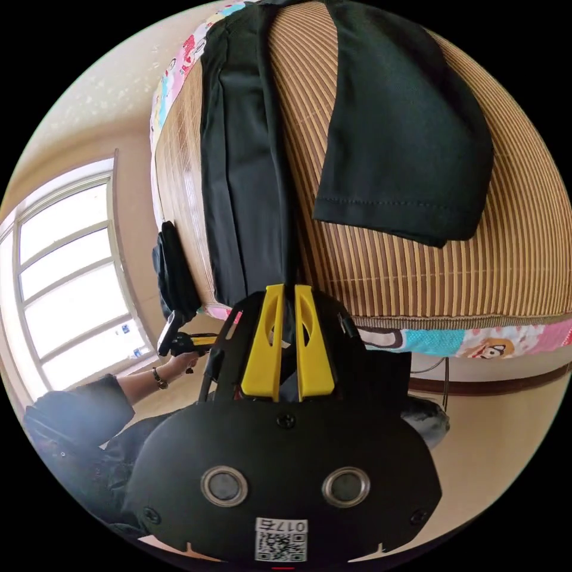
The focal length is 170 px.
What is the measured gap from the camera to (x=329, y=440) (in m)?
0.04

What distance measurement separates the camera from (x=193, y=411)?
0.04m

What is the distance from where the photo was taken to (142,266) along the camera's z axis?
868mm

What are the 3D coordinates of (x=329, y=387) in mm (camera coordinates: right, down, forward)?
(17, 38, 60)

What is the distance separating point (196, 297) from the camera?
57.9 cm

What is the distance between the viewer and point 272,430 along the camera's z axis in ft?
0.14

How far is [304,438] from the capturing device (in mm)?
39

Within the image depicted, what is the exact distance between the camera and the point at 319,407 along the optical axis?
0.05m

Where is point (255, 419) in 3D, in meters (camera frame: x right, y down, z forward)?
(-0.010, 0.040, 0.044)

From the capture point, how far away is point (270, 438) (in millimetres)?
39

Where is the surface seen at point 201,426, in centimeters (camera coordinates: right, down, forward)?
(-2.8, 4.3, 4.0)

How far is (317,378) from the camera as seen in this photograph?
0.06 meters
